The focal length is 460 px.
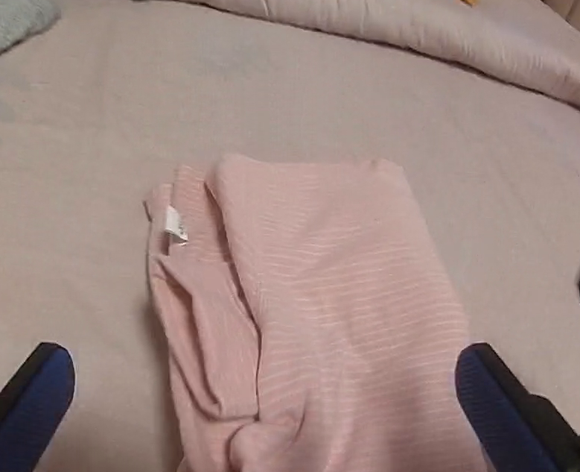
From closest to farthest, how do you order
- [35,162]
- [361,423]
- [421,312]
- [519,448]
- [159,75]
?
[519,448] → [361,423] → [421,312] → [35,162] → [159,75]

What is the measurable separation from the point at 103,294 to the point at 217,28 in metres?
0.381

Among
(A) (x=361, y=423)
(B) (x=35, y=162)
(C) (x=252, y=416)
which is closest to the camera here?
(C) (x=252, y=416)

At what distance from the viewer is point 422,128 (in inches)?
19.05

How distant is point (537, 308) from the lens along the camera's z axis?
355 millimetres

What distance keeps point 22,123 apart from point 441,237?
367mm

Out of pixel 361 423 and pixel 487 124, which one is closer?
pixel 361 423

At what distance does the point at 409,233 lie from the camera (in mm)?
304

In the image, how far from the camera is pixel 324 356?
0.235 m

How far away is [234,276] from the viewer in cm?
24.5

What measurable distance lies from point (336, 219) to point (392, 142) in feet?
0.596

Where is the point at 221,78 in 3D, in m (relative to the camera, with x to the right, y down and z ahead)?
(-0.068, -0.158, 0.439)

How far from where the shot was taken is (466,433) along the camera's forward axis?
22.1 centimetres

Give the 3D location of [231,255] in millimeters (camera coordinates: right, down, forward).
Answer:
(-32, 11, 249)

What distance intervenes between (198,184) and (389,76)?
0.347 m

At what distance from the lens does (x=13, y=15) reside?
38.2cm

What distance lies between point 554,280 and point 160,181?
0.364 m

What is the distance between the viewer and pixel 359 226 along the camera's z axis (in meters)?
0.300

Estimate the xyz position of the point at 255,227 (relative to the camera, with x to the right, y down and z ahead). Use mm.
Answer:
(-20, -5, 268)

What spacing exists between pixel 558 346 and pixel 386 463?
219 mm

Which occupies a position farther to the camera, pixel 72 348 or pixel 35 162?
pixel 35 162

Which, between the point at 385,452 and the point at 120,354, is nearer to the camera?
the point at 385,452

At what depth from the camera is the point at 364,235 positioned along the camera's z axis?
29.5 centimetres
